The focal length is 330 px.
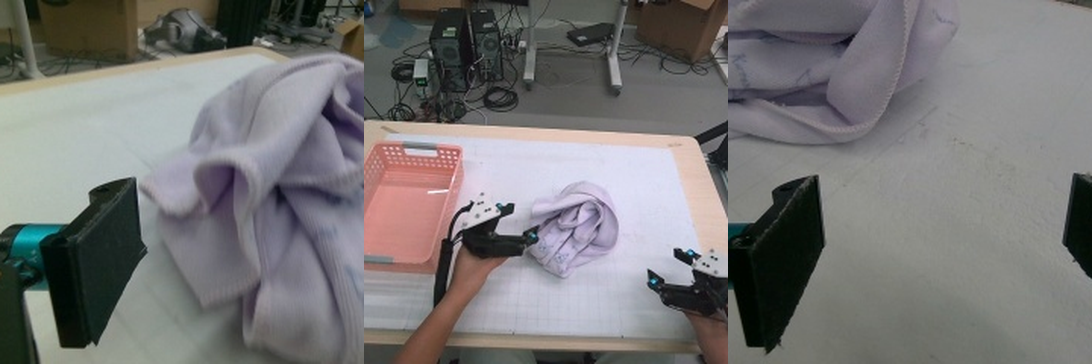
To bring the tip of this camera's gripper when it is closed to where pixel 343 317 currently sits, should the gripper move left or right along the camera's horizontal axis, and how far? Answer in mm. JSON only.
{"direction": "right", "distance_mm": 38}

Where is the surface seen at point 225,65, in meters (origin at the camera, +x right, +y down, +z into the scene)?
(0.063, -0.167, 0.469)

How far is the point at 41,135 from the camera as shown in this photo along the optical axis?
0.291m

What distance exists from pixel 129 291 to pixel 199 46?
2.403m

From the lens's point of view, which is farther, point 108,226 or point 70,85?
point 70,85

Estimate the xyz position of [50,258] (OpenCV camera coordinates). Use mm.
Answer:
(-26, 15, 69)

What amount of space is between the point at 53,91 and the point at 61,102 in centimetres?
2.6

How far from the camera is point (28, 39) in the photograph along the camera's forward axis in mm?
1728

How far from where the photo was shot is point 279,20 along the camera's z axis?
129.95 inches

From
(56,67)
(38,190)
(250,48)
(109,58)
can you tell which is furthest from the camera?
(109,58)

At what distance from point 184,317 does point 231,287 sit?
0.034 metres

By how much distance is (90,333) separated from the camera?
0.233 ft

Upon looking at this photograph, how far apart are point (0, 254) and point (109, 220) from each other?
25 millimetres

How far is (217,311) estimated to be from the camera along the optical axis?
168mm

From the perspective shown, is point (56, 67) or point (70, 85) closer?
point (70, 85)

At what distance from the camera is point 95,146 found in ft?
0.926

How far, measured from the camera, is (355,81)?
0.534ft

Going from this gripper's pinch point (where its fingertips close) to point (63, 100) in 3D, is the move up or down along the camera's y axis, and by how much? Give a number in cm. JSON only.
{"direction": "up", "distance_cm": 8.7}

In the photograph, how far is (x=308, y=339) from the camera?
0.127 metres

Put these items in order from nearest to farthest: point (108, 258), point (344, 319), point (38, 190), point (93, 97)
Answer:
point (108, 258)
point (344, 319)
point (38, 190)
point (93, 97)

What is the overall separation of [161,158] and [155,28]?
7.946ft

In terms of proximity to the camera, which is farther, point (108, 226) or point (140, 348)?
point (140, 348)

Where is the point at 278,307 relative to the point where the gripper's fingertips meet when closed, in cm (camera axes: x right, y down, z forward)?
(1.3, 4.4, 1.9)

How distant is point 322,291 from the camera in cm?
12.8

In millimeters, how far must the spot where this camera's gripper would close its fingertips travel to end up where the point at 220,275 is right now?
56

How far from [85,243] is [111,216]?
0.48 inches

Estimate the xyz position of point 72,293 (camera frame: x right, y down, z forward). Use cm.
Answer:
(-2.2, 2.2, 6.9)
